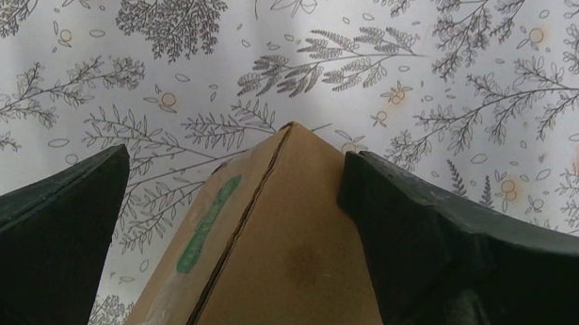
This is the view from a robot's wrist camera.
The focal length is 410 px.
Which side of the fingers is the box @ (263, 268) on, and how far over, in cm? Answer in JSON. Use signs: + is right.

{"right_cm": 0.8}

